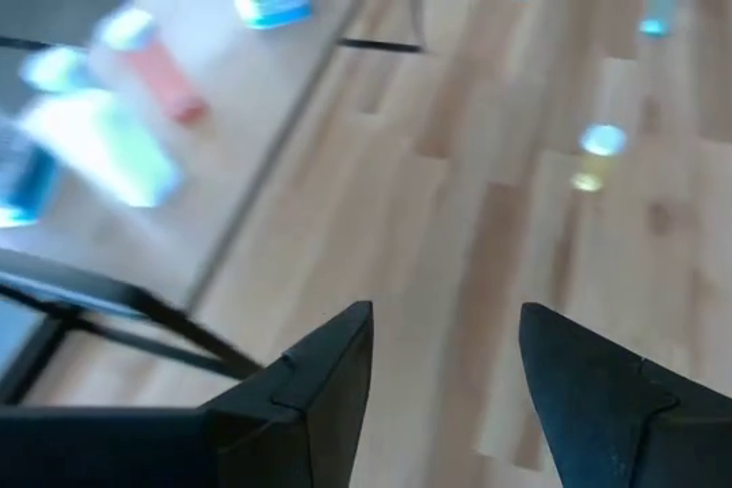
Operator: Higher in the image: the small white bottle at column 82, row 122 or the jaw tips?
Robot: the small white bottle at column 82, row 122
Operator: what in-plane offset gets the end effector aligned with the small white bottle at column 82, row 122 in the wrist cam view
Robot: 16.8 cm left; 4.1 cm up
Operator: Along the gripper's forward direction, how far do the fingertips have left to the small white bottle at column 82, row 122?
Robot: 11.5 cm
